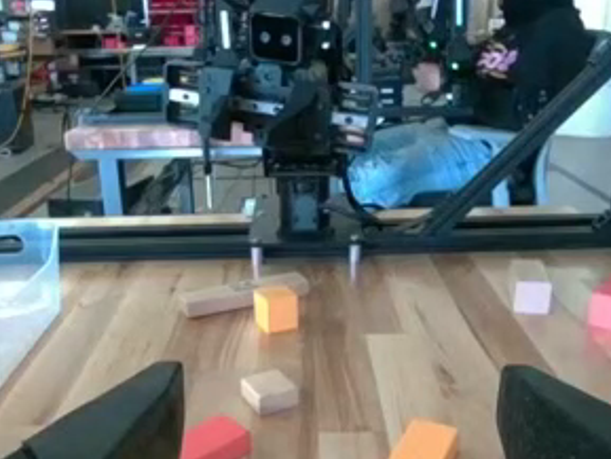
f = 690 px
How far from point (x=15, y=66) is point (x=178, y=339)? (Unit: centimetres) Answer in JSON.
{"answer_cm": 420.0}
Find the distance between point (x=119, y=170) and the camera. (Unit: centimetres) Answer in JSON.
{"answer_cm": 173.7}
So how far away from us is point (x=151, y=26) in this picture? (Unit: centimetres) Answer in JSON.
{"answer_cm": 406.1}
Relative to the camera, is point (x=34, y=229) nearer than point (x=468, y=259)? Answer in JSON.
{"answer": true}
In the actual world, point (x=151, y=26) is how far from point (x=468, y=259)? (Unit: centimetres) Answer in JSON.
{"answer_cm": 370.1}
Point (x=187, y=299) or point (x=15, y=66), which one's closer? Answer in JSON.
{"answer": "point (x=187, y=299)"}
